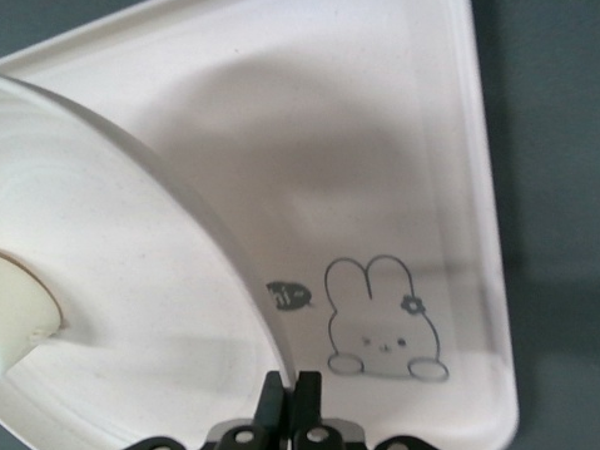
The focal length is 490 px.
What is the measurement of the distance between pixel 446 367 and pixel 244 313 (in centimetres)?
10.1

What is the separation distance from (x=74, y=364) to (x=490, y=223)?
185mm

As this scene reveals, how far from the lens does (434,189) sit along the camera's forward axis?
0.609 feet

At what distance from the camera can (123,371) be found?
0.20 meters

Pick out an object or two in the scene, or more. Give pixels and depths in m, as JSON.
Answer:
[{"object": "plate", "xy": [148, 310], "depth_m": 0.182}, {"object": "little rabbit drawing", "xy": [385, 322], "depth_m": 0.217}, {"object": "tray", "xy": [413, 183], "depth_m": 0.188}]

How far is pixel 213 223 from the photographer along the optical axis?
132 millimetres

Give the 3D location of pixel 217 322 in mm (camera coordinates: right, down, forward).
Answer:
(-29, 35, 171)

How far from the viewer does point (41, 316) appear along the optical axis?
0.19m

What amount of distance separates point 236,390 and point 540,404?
0.13m

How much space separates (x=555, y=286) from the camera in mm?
180

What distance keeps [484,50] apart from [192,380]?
0.534 feet

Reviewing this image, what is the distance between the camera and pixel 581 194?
16.6 centimetres

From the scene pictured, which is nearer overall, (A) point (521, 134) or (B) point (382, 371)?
(A) point (521, 134)

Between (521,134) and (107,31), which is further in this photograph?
(107,31)

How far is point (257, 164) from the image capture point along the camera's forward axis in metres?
0.22

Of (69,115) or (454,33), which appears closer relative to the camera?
(69,115)

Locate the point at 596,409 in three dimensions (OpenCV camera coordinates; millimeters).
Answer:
(120, 74, 189)

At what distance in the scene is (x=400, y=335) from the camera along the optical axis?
0.21 metres
